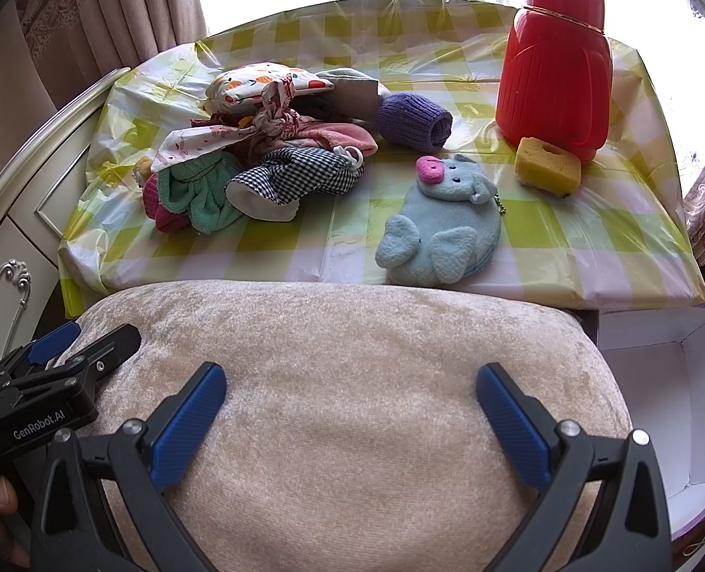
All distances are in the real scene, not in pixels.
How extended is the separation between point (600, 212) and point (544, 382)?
8.65 inches

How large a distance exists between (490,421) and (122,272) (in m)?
0.360

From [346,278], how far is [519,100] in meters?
0.260

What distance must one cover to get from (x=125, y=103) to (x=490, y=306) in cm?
60.9

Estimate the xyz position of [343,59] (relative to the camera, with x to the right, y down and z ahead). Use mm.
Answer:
(-18, -460, 475)

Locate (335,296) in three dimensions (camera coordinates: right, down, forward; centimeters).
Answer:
(-0.8, 0.5, 14.9)

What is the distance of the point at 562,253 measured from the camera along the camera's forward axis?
0.632ft

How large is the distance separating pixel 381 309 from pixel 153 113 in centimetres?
54.4

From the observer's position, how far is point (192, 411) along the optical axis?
0.087m

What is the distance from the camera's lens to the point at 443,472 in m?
0.085

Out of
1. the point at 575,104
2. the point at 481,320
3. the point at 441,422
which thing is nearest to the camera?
the point at 441,422

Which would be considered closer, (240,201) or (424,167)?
(424,167)

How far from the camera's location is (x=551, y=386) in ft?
0.349

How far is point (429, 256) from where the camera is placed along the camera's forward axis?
0.580ft

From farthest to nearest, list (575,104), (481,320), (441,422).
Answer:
(575,104), (481,320), (441,422)

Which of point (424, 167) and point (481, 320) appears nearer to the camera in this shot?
point (481, 320)

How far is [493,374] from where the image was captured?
100 millimetres

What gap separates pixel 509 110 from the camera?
25.0 cm

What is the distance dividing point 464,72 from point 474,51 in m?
0.077

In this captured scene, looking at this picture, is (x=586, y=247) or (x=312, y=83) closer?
(x=586, y=247)

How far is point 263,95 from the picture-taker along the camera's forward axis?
0.204 m

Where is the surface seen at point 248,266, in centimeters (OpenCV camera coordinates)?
(-8.4, -1.6, 23.1)

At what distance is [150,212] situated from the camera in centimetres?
26.1
